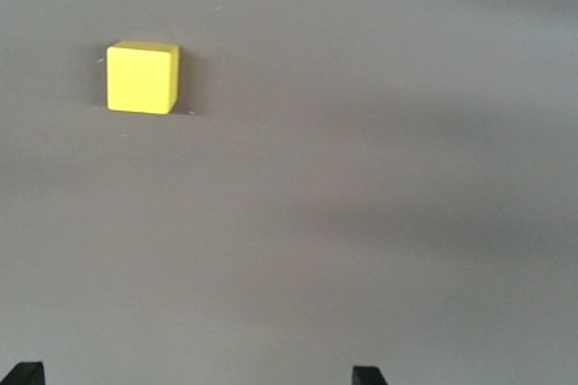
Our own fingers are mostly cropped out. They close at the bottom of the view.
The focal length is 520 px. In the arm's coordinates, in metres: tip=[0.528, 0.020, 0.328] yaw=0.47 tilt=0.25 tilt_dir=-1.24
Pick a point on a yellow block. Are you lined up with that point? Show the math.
Yellow block: pixel (140, 66)
Spot straight below the gripper: (235, 125)
Offset right in the image ≈ -0.071 m
Offset up in the image ≈ 0.059 m
Image right, in the arm's axes = (cos(yaw), sin(yaw)) = (cos(0.47), sin(0.47)) = (0.892, 0.453)
Image up, in the arm's axes = (-sin(yaw), cos(yaw)) = (-0.453, 0.892)
Move = offset right × image right + offset up × image up = -0.071 × (0.892, 0.453) + 0.059 × (-0.453, 0.892) = (-0.090, 0.020) m
Target = tip + move = (0.528, 0.020) + (-0.090, 0.020) = (0.438, 0.040) m
Distance to move = √((-0.090)² + 0.020²) = 0.092 m
Lined up (within 0.02 m)? 0.092 ≥ 0.02, so no
